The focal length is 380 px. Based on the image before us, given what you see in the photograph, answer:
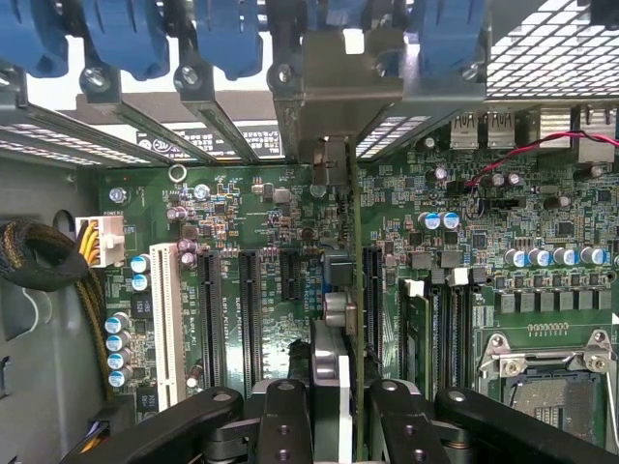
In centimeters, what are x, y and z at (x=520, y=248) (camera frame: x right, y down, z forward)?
(11.1, 0.7, 19.7)

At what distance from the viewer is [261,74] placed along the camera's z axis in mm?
81

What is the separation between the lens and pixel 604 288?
0.653 feet

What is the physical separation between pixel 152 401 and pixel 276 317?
2.99 inches

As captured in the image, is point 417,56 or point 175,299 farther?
point 175,299

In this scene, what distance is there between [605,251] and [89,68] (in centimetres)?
23.8

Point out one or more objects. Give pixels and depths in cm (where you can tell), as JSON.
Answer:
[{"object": "motherboard", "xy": [242, 217], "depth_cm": 19.2}, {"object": "CPU socket", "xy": [551, 372], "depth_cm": 20.0}, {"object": "gpu", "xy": [331, 329]}]

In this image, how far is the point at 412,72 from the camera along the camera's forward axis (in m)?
0.08

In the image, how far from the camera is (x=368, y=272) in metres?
0.19

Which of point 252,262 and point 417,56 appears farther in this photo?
point 252,262

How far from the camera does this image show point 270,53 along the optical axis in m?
0.08

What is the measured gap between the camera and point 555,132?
0.545 feet

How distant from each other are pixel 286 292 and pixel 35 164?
0.399ft

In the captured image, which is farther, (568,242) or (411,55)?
(568,242)

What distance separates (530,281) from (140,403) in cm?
21.1

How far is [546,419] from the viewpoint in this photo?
0.663 ft

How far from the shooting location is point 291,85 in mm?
83

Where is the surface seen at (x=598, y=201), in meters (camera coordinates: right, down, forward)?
(0.151, -0.018, 0.197)
